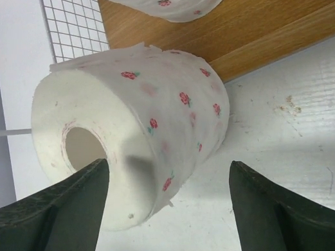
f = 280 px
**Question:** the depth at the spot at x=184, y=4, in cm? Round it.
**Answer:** approximately 21 cm

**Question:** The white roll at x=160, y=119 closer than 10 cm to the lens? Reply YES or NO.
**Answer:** NO

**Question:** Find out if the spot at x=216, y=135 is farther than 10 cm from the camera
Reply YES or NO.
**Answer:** YES

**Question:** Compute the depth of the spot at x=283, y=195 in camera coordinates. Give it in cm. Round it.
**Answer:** approximately 9 cm

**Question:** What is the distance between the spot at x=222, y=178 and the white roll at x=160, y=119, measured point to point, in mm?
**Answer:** approximately 121 mm

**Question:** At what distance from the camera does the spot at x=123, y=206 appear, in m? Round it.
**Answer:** approximately 0.17 m

